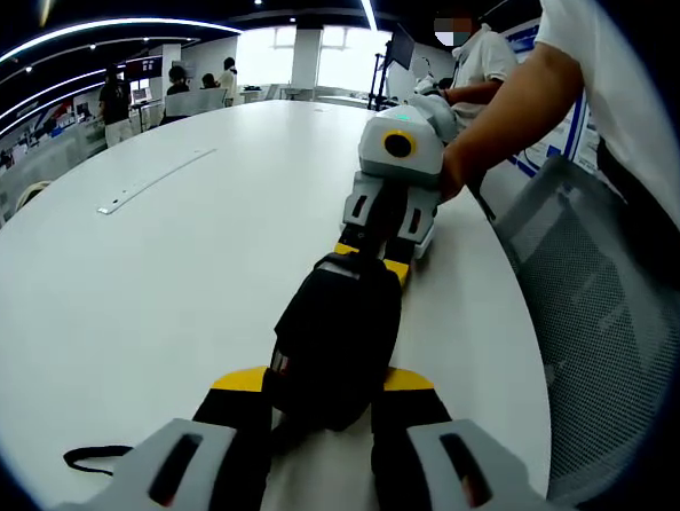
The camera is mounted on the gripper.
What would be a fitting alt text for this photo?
Two grey, black and yellow grippers hold a black pouch-like object between them over a white table in a busy office or lab.
Judge whether the spot at (x=537, y=209) lies more than 100 millimeters away from the camera.
Yes
Does the case @ (x=333, y=346) lie farther from the camera than the spot at (x=291, y=57)?
No
What's the depth of the spot at (x=276, y=86) in this frame?
4441 millimeters
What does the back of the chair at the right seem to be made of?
It seems to be made of woven mesh.
What's the camera's distance to the spot at (x=219, y=114)?
885 millimeters
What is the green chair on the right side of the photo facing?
The chair on the right isn't green; it's grey.
